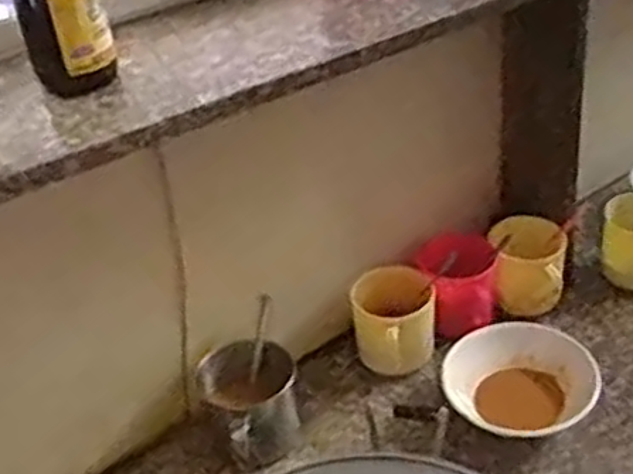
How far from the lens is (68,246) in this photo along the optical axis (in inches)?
38.15

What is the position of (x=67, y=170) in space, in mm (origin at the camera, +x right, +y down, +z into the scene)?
(-171, -46, 673)

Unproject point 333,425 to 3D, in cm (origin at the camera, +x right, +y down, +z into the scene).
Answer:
(2.0, 21.5, 104.8)

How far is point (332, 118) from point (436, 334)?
0.292 metres

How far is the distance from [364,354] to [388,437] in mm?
110

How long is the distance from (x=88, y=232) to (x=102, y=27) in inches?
11.68

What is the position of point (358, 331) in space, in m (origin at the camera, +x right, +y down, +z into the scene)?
(0.050, 0.111, 1.076)

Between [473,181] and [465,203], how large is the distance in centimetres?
3.2

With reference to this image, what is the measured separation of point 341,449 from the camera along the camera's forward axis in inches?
40.56

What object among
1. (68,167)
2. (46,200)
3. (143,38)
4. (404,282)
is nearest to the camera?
(68,167)

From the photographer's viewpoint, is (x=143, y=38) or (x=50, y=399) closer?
(x=143, y=38)

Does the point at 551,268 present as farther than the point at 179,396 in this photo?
Yes

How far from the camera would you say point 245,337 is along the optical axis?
3.302ft

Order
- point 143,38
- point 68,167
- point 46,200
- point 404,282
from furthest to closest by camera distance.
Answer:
point 404,282 > point 46,200 > point 143,38 > point 68,167

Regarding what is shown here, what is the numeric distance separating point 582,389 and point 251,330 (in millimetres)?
376

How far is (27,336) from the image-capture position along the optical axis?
987 mm

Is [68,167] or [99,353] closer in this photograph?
[68,167]

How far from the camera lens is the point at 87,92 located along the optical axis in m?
0.734

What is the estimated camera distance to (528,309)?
3.735ft

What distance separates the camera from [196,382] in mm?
1009

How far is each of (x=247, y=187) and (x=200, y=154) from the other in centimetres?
7.0

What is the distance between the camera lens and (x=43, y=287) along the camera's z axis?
0.978m

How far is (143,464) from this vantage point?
3.318ft
